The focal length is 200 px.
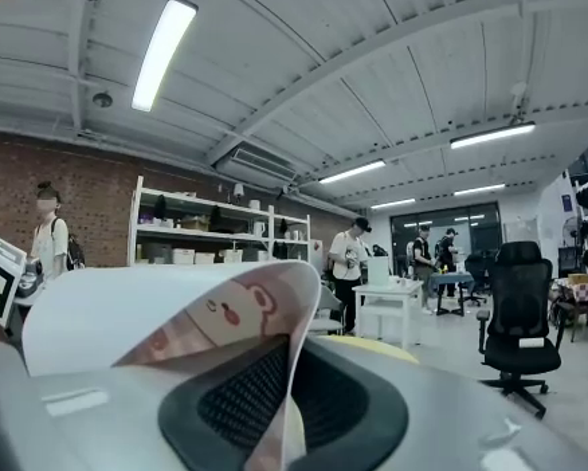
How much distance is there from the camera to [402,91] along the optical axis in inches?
72.79

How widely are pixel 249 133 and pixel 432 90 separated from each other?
2306mm

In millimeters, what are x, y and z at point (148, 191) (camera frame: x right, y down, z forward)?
(-1679, -511, 2004)

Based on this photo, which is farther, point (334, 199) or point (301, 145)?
point (334, 199)

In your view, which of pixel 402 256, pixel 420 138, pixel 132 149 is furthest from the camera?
pixel 402 256

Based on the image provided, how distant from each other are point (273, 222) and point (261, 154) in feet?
3.631

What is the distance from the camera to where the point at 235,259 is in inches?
112.06

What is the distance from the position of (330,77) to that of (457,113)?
1897 millimetres

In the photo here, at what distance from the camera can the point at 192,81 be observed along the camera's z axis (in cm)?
168.7

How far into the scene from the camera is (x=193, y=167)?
296.7 centimetres

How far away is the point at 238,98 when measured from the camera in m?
2.035

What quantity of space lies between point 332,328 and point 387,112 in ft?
8.687

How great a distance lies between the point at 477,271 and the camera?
3.692 meters

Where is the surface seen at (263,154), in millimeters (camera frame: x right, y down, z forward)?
(-484, -1295, 3088)

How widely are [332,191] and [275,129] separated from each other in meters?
2.894

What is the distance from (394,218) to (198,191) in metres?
5.279

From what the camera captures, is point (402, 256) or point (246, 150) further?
point (402, 256)

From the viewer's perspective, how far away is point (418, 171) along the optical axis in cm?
385.8

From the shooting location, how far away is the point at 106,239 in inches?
81.77

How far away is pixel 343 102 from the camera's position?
2.142 metres

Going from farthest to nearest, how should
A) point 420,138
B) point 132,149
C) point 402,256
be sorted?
point 402,256
point 420,138
point 132,149

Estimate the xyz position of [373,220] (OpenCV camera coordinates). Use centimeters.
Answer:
(249.1, -46.1, 603.8)
